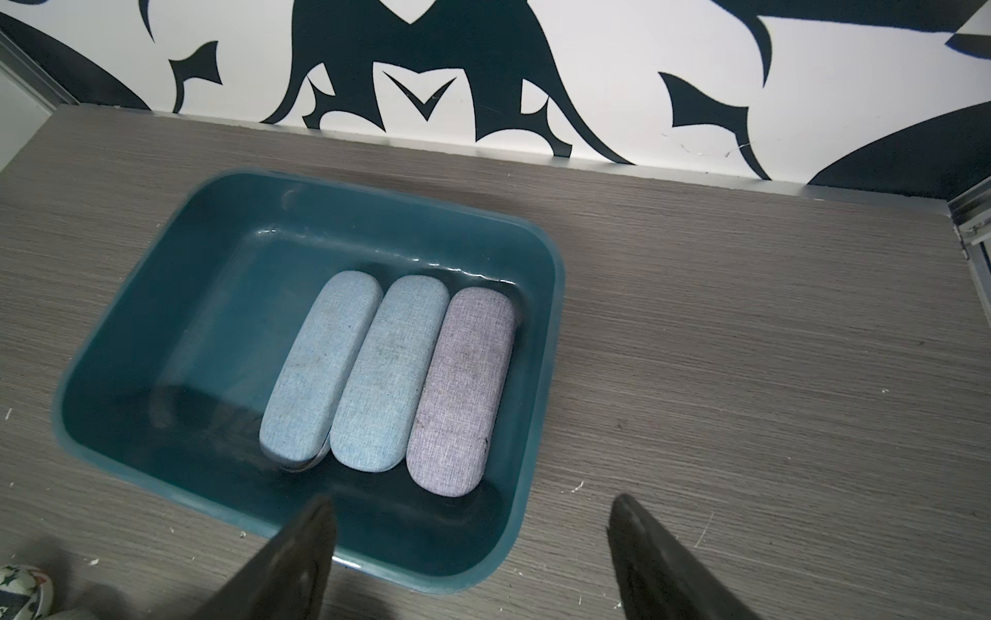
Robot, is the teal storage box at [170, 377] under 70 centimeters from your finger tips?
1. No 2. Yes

2. Yes

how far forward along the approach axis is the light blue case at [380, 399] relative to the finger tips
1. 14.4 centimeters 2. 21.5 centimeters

1. 14.4 centimeters

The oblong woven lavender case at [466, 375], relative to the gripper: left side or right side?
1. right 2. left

2. left

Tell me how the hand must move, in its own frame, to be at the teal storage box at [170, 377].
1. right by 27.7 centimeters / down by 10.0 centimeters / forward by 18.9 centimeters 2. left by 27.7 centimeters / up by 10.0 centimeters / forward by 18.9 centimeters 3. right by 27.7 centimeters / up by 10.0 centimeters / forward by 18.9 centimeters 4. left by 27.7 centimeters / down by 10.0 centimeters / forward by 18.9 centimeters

4. left by 27.7 centimeters / down by 10.0 centimeters / forward by 18.9 centimeters

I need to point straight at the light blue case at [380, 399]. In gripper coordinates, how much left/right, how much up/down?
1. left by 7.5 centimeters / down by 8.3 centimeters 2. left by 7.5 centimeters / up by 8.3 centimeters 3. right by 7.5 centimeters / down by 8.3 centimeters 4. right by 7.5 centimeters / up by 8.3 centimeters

1. left by 7.5 centimeters / down by 8.3 centimeters

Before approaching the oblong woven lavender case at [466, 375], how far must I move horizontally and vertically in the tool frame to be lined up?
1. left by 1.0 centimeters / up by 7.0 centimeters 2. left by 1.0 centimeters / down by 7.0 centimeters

2. left by 1.0 centimeters / down by 7.0 centimeters

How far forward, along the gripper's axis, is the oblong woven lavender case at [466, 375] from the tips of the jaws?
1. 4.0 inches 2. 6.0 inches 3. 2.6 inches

2. 6.0 inches

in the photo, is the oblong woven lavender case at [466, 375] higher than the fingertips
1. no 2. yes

2. yes

